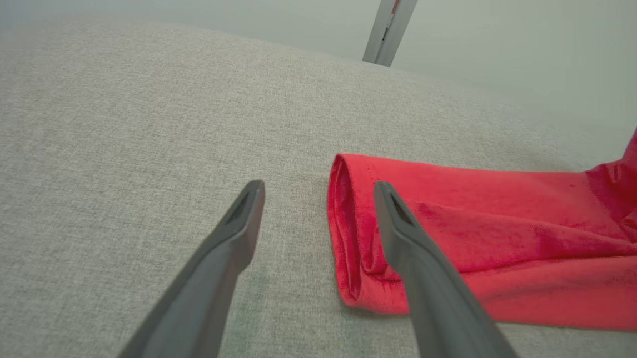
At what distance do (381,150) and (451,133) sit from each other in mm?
90

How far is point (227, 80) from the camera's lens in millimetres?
248

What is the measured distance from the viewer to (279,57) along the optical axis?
1.033 feet

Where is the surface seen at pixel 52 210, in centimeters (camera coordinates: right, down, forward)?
(-13.9, 1.7, 13.3)

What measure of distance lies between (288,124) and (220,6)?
0.51 meters

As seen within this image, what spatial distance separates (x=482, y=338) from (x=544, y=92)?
0.91 meters

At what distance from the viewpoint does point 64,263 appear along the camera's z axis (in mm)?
119

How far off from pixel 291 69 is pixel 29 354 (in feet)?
0.94

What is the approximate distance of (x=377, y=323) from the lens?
134 mm

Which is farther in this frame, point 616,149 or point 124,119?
point 616,149

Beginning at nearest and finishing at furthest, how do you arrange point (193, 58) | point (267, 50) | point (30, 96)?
1. point (30, 96)
2. point (193, 58)
3. point (267, 50)

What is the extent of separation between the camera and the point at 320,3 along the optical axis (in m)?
0.57

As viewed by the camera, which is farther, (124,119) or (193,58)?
(193,58)

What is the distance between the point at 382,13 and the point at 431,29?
0.12 meters

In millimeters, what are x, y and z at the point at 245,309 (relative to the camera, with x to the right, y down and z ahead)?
(-34, 61, 126)

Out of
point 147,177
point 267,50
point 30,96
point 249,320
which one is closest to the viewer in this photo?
point 249,320

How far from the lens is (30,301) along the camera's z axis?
0.350 feet

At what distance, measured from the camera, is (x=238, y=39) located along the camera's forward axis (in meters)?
0.34

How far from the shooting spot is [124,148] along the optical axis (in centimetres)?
16.9

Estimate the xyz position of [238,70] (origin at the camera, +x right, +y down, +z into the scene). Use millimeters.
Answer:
(-80, -110, 267)

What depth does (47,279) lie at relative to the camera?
0.11 meters

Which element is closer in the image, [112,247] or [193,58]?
[112,247]

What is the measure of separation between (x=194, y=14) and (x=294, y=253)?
0.64 meters
